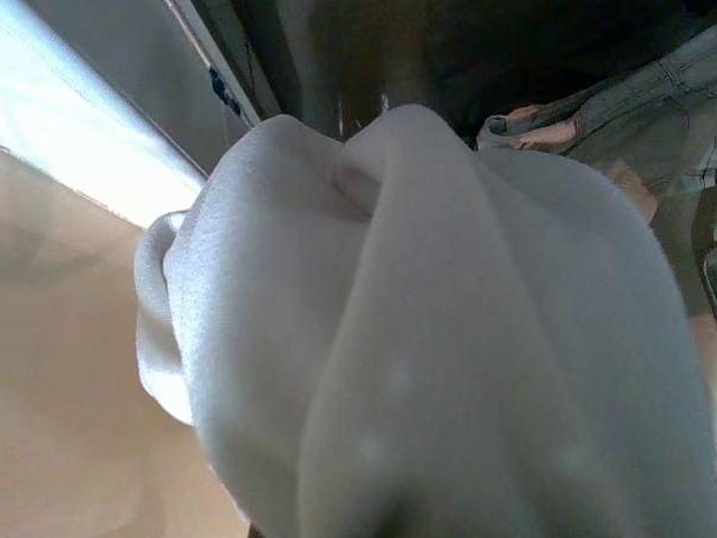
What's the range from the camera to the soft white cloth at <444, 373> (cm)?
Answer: Approximately 7.6 centimeters
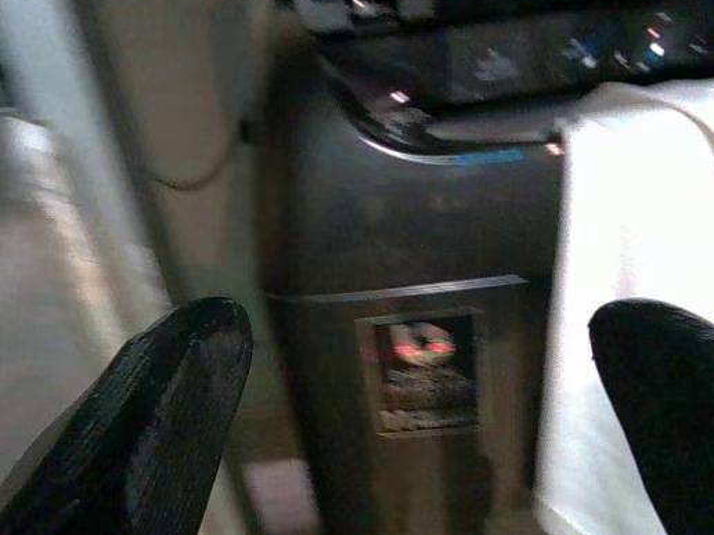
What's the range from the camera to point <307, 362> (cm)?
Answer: Approximately 23.2 centimeters
